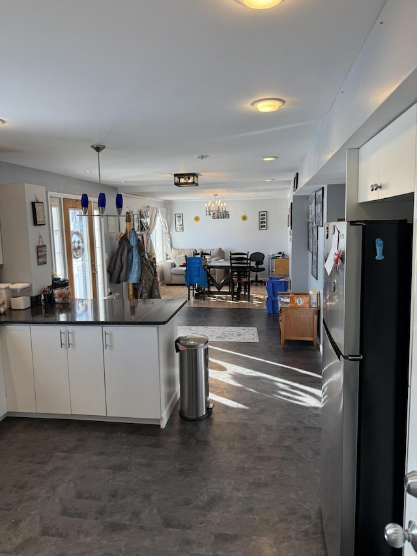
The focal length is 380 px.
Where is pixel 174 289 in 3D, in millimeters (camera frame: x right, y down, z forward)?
(-912, 313, 10148)

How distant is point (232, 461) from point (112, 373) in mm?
1195

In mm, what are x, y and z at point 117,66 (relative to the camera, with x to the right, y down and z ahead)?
(-435, -1011, 1821)

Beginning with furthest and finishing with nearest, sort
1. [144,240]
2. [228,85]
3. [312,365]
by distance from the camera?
[144,240] → [312,365] → [228,85]

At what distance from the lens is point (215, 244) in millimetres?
11812

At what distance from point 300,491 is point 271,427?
30.0 inches

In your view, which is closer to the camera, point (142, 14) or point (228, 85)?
point (142, 14)

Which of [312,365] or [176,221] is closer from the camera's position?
[312,365]

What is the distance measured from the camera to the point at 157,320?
120 inches

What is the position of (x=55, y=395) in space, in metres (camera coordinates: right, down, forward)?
(-1.33, 1.01, 3.29)

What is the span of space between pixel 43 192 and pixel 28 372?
187 cm

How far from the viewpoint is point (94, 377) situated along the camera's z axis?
10.5ft

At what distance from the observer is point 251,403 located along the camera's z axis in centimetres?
355

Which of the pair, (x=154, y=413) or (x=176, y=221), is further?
(x=176, y=221)

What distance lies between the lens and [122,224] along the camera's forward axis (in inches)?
300

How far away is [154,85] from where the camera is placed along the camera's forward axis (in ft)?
6.81

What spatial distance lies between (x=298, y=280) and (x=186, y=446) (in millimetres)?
4048

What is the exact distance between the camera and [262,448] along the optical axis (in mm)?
2842

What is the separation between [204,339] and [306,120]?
1.98 meters

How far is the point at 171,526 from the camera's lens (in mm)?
2115

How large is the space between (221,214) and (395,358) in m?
8.95

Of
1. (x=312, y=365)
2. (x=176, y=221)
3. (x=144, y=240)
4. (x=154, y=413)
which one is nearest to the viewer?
(x=154, y=413)

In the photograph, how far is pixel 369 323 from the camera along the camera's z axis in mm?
1513
